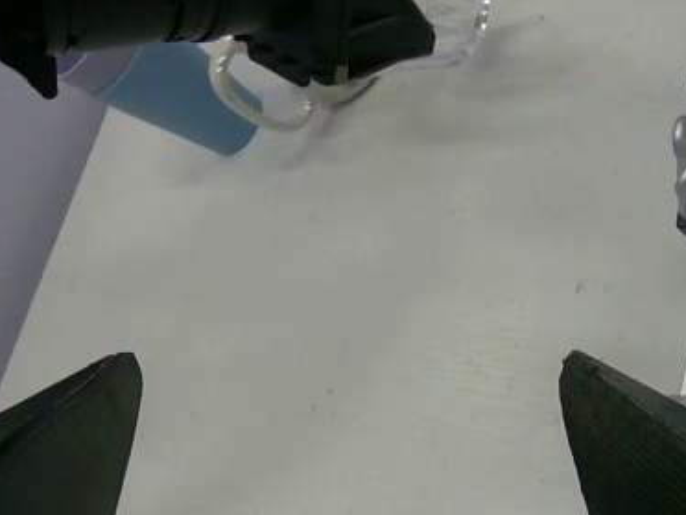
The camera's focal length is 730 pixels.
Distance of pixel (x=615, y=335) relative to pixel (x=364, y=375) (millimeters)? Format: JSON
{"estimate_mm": 156}
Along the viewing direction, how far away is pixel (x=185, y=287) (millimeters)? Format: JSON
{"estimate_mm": 607}
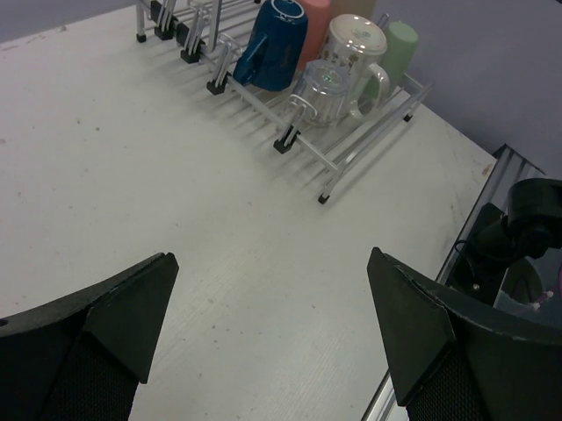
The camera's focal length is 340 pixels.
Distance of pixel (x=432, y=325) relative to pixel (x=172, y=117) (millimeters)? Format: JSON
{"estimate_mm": 497}
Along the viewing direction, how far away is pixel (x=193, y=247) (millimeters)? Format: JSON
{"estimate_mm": 420}
